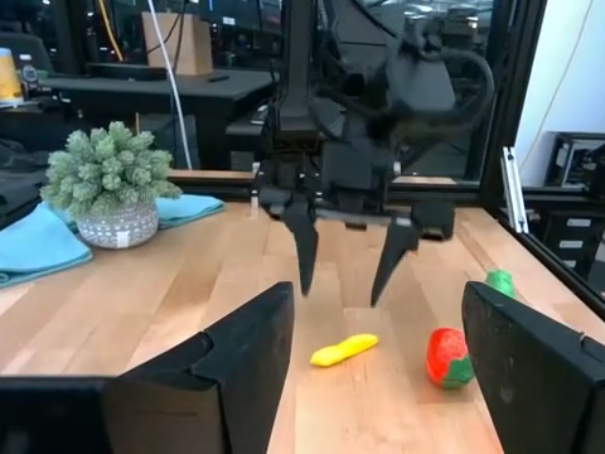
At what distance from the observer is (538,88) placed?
285.7 cm

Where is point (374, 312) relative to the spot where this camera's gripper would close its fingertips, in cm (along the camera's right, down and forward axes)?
(5.5, 6.9, 31.4)

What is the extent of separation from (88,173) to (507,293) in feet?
1.570

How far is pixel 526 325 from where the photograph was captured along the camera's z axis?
0.242ft

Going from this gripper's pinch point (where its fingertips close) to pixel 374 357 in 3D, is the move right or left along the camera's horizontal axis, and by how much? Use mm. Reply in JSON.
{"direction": "right", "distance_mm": 44}

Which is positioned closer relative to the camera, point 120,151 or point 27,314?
point 27,314

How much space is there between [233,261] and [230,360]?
1.517ft

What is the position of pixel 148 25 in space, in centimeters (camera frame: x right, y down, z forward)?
(-40.8, -53.6, 113.2)

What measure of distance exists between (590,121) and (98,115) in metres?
3.386

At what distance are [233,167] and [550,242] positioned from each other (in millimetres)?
726

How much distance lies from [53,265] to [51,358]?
6.28 inches

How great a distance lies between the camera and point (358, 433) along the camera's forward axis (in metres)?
0.287

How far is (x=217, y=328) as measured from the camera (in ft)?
0.256

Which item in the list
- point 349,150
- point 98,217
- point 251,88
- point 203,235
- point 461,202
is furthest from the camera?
point 251,88

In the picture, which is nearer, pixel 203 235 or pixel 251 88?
pixel 203 235

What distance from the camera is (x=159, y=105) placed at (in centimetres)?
98.8

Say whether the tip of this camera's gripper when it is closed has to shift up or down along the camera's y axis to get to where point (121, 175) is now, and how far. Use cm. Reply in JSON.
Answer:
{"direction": "up", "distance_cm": 8.0}

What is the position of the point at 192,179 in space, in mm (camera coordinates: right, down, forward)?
(-196, -85, 760)

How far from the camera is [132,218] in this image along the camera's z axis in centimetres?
52.2

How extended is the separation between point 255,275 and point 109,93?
2.425 feet

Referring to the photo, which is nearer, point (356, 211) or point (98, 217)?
point (356, 211)

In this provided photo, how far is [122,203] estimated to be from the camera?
0.503 metres

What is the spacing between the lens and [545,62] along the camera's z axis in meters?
2.761

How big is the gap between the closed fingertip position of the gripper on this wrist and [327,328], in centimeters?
30.1

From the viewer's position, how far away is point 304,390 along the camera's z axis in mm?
325

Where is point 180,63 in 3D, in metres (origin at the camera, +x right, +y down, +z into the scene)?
(-0.339, -0.460, 1.188)

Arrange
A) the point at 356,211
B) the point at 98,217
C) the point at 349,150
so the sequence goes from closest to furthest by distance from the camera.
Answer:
the point at 349,150, the point at 356,211, the point at 98,217
